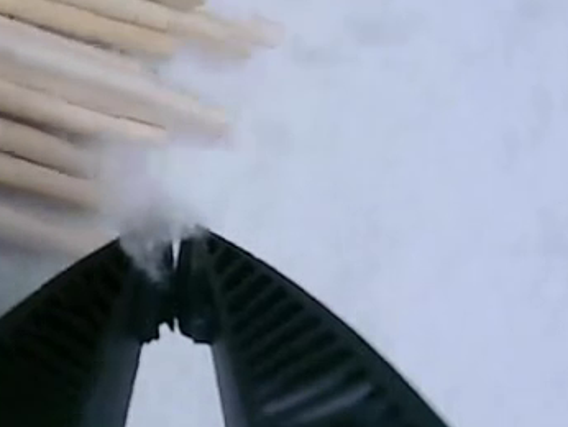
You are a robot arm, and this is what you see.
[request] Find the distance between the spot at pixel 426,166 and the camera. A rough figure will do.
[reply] I'd say 17 cm.
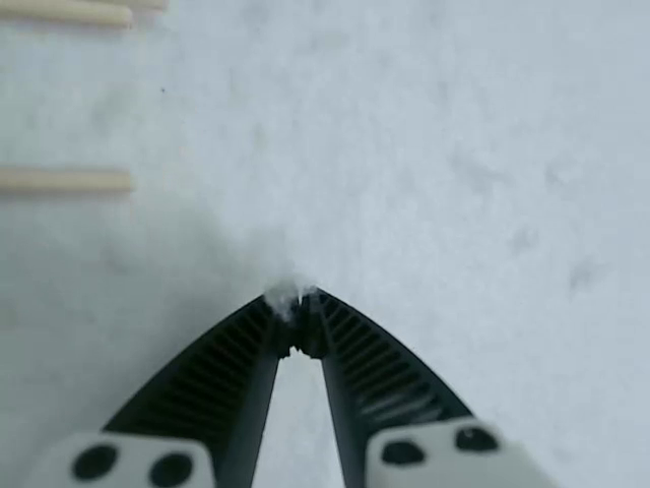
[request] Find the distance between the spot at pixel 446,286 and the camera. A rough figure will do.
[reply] I'd say 15 cm.
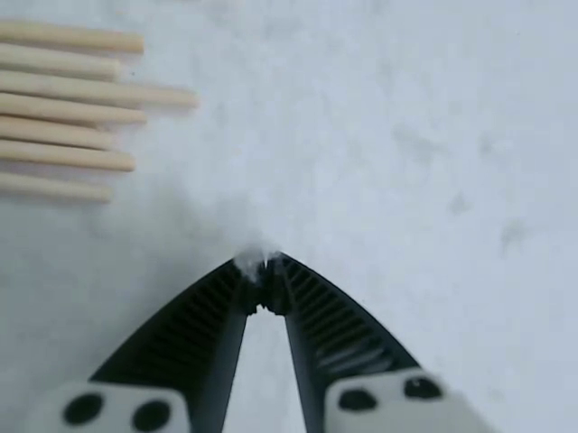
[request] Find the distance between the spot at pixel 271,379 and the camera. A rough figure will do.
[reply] I'd say 14 cm.
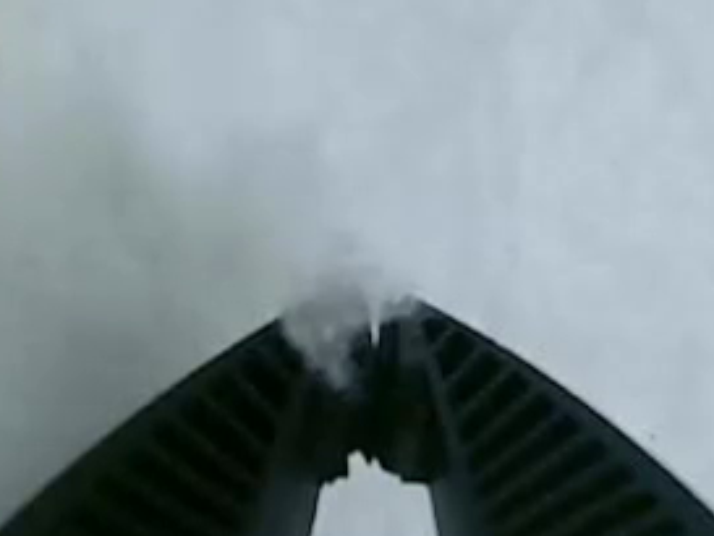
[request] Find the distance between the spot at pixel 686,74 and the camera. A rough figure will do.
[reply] I'd say 15 cm.
